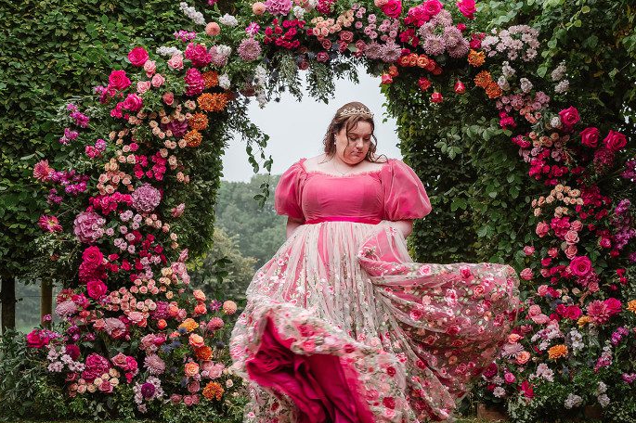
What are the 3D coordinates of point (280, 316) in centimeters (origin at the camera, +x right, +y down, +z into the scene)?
(-18, 51, 373)

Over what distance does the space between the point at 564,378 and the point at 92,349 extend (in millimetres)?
3335

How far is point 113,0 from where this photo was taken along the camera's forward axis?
22.3 ft

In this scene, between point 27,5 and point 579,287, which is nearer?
point 579,287

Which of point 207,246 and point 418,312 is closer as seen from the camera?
point 418,312

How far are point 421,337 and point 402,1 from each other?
2.75 m

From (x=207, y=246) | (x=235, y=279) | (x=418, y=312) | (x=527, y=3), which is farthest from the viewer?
(x=235, y=279)

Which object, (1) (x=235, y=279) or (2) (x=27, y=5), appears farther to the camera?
(1) (x=235, y=279)

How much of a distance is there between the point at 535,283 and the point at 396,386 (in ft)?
6.90

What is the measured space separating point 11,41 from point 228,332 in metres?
3.04

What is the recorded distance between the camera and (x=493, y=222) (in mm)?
5769

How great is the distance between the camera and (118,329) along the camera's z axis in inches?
217

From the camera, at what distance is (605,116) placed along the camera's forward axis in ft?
18.6

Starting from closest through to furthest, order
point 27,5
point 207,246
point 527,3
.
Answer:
point 527,3
point 27,5
point 207,246

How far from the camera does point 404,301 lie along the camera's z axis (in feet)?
13.8

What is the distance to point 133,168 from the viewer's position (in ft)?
18.6

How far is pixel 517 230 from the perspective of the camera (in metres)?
5.71

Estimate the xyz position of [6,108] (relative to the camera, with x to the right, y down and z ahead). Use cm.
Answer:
(-258, -86, 647)

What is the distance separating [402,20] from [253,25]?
1.09 m

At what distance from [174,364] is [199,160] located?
1566mm

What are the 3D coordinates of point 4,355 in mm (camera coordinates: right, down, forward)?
(-2270, 1045, 5689)

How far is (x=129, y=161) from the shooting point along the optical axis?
5.59 meters

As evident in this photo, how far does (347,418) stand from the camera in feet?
12.9
